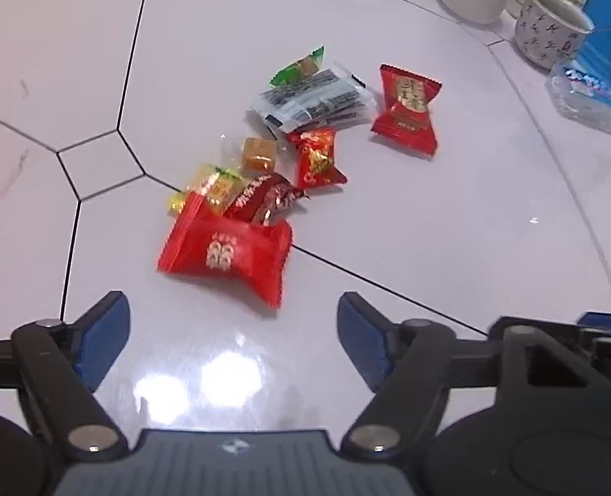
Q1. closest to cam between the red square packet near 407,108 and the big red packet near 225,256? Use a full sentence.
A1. When the red square packet near 407,108 and the big red packet near 225,256 are compared by distance to the camera, the closer is the big red packet.

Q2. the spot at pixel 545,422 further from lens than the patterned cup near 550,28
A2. No

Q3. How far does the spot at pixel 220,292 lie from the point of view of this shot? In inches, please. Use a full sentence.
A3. The spot at pixel 220,292 is at a depth of 10.1 in.

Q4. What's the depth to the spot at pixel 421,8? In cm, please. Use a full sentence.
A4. Looking through the camera, the spot at pixel 421,8 is about 48.8 cm away.

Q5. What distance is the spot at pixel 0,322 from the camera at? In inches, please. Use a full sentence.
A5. The spot at pixel 0,322 has a depth from the camera of 8.4 in.

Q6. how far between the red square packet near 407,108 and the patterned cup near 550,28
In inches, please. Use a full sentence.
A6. The direct distance between the red square packet near 407,108 and the patterned cup near 550,28 works out to 9.8 in.

